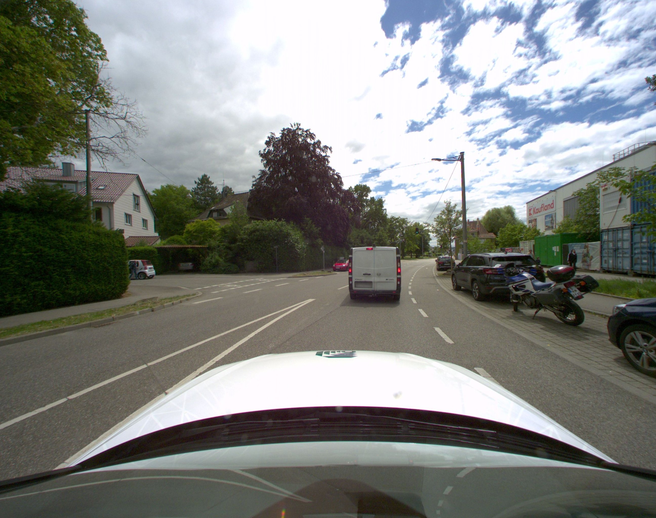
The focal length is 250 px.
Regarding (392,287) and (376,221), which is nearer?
(392,287)

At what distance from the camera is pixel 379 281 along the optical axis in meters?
8.40

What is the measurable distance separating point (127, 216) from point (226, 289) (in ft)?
78.9

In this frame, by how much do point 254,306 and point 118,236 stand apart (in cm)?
803

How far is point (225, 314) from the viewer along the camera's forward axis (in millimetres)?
7075

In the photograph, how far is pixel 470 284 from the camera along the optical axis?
361 inches

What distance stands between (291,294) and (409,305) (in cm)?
510

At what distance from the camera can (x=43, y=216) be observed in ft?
29.8

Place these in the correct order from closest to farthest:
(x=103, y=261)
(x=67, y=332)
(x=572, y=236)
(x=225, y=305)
(x=67, y=332)
(x=225, y=305)
(x=103, y=261)
(x=572, y=236)

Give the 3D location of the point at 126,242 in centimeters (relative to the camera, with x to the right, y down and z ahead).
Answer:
(-933, -68, 1110)

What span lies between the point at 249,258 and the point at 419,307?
2161 centimetres

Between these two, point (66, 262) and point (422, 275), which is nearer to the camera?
point (66, 262)

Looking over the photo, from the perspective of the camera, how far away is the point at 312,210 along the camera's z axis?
3181cm

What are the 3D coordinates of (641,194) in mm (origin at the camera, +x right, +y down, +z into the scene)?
(7971, -1614, 6335)

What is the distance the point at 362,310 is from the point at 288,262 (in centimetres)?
2032

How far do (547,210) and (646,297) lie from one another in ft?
168

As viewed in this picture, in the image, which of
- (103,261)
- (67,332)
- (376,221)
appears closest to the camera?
(67,332)

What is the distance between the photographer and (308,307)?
24.8ft

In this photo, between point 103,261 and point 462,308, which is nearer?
point 462,308

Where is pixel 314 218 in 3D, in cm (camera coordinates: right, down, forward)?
(-229, -498, 3167)

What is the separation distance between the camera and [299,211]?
33.0m

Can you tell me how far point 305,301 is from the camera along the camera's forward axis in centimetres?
854

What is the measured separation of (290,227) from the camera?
95.2 ft
